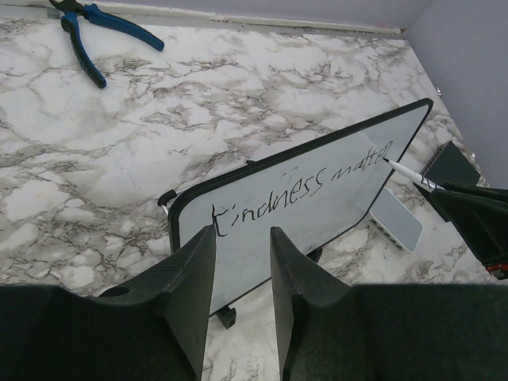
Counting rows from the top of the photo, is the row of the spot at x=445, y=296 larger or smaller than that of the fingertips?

The row number is larger for the spot at x=445, y=296.

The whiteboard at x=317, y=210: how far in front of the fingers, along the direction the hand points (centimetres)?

Something like 11.4 cm.

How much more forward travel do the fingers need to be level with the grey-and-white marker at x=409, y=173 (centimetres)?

About 15.0 cm.

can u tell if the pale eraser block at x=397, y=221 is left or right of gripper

Right, I think.

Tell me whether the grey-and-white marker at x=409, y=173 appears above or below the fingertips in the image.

In the image, the grey-and-white marker at x=409, y=173 is above the fingertips.

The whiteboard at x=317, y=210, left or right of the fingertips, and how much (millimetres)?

About 71 mm right, I think.

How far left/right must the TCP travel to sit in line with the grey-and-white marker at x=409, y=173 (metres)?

It's 0.172 m right.

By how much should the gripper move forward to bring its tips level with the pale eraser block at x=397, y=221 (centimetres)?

21.0 cm or so.

